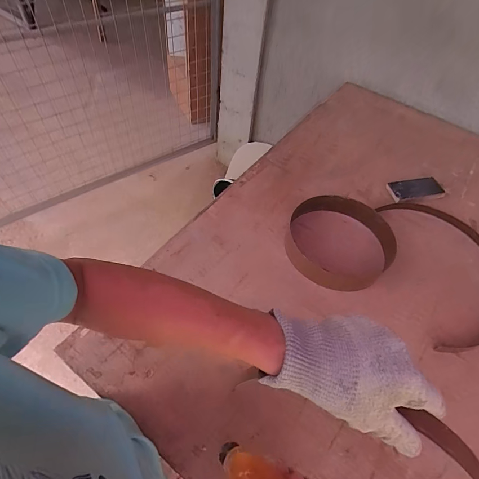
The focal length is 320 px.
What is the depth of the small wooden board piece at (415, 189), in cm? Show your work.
Edge pixels: (389, 192), (441, 185)
True span ≈ 13.6 cm
Span in pixels = √((441 - 389)² + (192 - 185)²) = 52 px
Depth = focal length × true span / span in pixels = 320 × 13.6 / 52 = 83.7 cm
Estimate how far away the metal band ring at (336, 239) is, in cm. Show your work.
Edge pixels: (284, 243), (397, 243)
True span ≈ 23.9 cm
Span in pixels = 397 - 284 = 113 px
Depth = focal length × true span / span in pixels = 320 × 23.9 / 113 = 67.7 cm
